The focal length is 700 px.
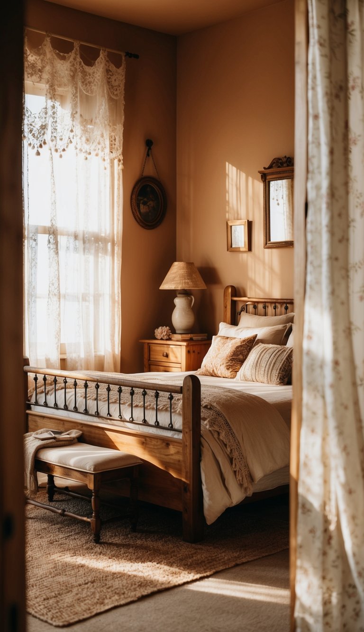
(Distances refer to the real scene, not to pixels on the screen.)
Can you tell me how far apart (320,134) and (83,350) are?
3.83 meters

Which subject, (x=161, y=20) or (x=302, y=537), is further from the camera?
(x=161, y=20)

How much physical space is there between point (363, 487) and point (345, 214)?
87cm

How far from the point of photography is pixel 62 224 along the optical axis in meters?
5.62

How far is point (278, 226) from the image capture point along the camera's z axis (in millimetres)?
5695

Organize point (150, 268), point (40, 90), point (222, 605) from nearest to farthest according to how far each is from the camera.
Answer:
point (222, 605)
point (40, 90)
point (150, 268)

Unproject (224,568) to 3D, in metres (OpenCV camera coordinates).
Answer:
(0.20, 1.17, 3.25)

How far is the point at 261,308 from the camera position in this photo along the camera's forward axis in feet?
19.1

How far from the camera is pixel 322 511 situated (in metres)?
2.16

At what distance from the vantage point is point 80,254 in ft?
18.8

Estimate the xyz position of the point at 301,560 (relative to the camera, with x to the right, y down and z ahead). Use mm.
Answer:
(370, 757, 2176)

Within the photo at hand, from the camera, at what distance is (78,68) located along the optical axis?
5656 mm

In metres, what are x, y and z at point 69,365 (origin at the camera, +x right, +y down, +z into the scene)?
(-0.90, 0.40, 5.66)

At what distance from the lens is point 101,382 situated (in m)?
3.99

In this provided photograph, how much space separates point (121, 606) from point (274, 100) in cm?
424

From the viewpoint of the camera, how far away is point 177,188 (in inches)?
261

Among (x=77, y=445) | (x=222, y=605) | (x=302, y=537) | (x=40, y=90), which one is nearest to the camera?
(x=302, y=537)

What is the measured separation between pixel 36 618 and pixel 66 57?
432cm

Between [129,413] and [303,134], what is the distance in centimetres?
217

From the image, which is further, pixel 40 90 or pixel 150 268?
pixel 150 268

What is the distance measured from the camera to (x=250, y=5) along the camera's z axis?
18.8 ft

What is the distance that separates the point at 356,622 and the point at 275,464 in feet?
4.85

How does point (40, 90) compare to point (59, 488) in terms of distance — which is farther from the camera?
point (40, 90)
